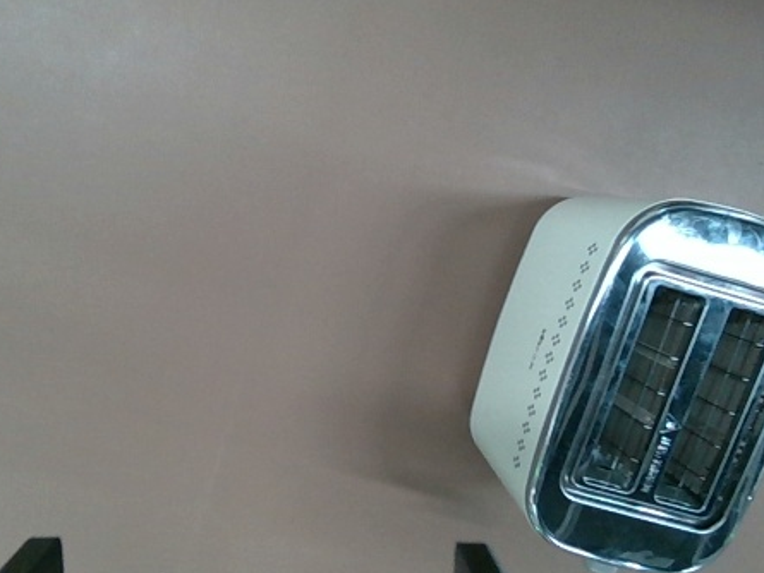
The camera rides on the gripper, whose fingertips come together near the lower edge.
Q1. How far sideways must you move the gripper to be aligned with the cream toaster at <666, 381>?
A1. 254 millimetres to the right

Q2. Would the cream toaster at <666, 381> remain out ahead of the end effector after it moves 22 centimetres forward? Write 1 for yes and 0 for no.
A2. 1

